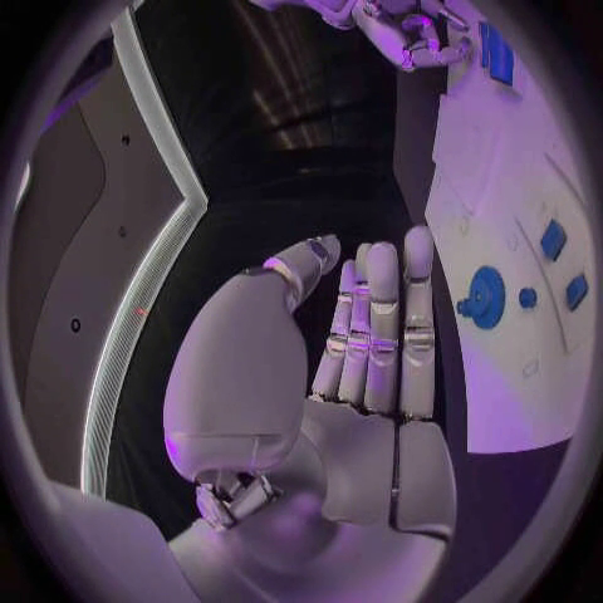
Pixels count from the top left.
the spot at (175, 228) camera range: 1.21 m
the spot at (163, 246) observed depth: 1.16 m
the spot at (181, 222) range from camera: 1.24 m
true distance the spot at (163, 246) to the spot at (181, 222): 0.23 m
